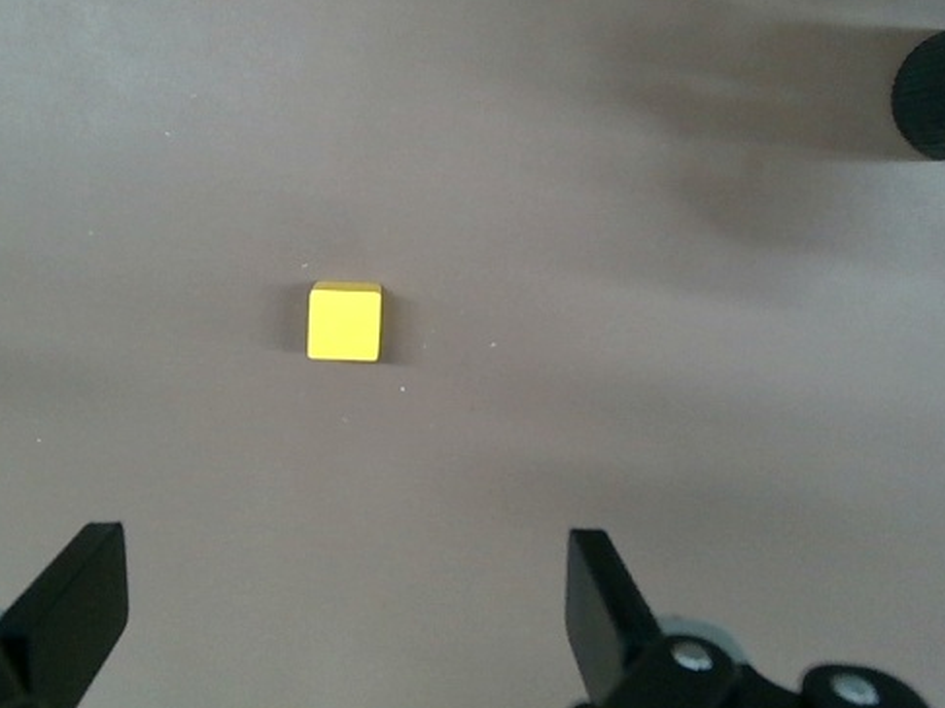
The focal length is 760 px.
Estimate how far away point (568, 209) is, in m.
0.568
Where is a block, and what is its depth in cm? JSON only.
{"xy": [347, 321], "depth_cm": 52.6}
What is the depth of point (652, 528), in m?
0.595
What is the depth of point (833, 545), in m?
0.596
